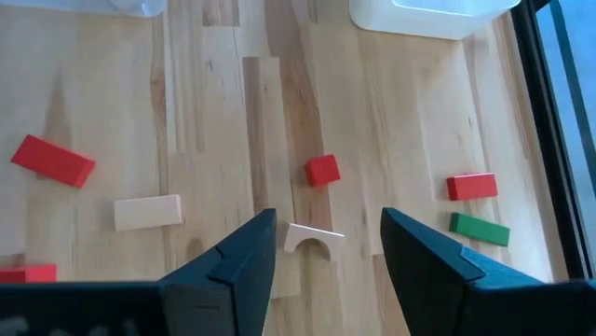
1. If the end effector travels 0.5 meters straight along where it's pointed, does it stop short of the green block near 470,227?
no
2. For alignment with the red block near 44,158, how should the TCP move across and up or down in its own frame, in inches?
The sideways and vertical offset from the gripper's axis to the red block near 44,158 is 10.4 inches to the left and 1.5 inches down.
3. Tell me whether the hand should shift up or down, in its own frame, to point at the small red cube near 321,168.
For pointing at the small red cube near 321,168, the required vertical shift in the gripper frame is down.
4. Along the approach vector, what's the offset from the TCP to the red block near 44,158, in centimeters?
The red block near 44,158: 17.9 centimeters.
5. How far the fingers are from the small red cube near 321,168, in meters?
That's about 0.221 meters.
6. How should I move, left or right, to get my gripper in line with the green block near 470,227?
Easy: right.
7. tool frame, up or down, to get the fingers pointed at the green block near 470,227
In gripper coordinates, the vertical direction toward the green block near 470,227 is down.
